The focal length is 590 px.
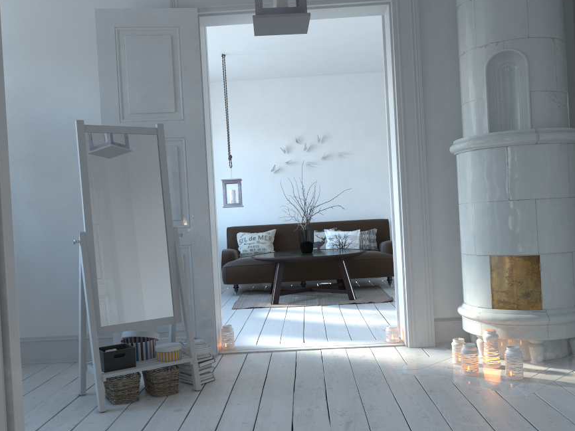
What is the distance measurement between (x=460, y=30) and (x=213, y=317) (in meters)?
2.44

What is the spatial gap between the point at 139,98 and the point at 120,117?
18 centimetres

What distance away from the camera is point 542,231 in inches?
132

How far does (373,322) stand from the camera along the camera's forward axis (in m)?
4.94

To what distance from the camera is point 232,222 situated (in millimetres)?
8027

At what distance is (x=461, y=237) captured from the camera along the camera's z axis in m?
3.72

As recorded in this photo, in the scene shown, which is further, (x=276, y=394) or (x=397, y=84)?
(x=397, y=84)

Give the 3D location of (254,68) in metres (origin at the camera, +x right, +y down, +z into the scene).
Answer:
(-0.42, -1.85, 7.42)

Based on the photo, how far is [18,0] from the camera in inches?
161

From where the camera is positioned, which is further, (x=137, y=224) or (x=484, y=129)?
(x=484, y=129)

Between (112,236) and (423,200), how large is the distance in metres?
2.02

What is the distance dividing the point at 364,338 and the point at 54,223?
235 cm

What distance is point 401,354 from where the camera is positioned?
376 cm

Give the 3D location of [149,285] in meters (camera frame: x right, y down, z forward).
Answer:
(-0.76, 0.38, 3.23)

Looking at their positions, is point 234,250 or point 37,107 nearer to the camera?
point 37,107

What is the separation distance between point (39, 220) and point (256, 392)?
205 centimetres

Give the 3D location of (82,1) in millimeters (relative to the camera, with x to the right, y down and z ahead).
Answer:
(-1406, -1469, 4067)

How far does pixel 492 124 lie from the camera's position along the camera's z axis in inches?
139

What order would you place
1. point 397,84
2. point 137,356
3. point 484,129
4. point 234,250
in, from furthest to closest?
point 234,250 → point 397,84 → point 484,129 → point 137,356

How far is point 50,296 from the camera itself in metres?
4.07

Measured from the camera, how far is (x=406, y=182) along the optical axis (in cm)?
394

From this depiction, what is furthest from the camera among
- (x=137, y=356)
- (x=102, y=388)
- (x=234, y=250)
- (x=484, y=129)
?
(x=234, y=250)

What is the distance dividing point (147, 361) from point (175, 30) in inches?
85.1
